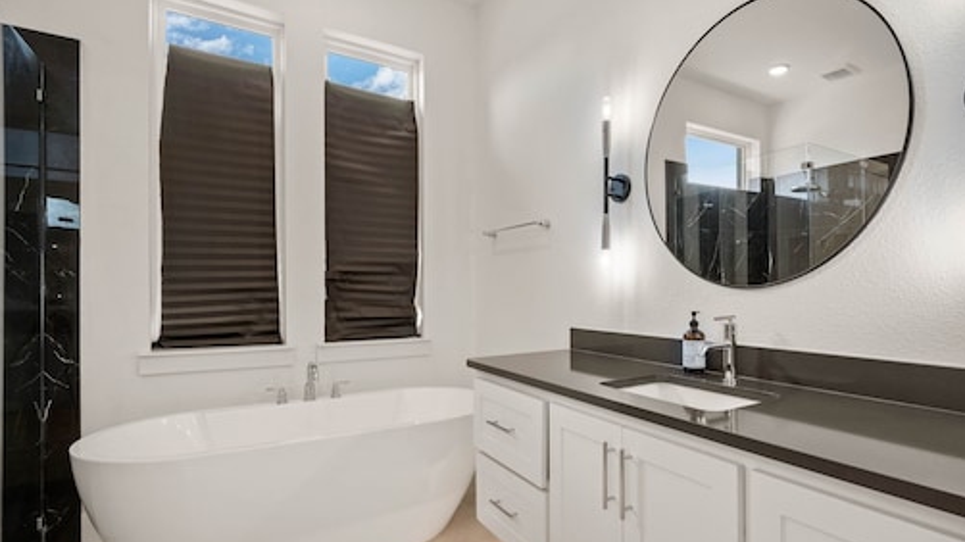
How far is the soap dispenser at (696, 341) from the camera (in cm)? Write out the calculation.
Edges: (694, 310), (694, 372)
Actual size ≈ 20.2 cm
Size in the image = 372 - 310 = 62 px
Focal length ≈ 500 px
Depth = focal length · actual size / size in the image = 500 · 20.2 / 62 = 162.9 cm
